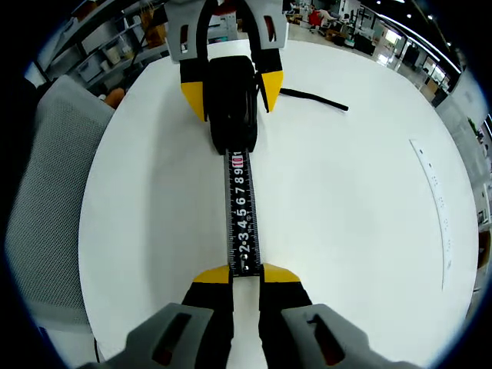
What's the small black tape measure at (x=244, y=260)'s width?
Roughly 23 millimeters.
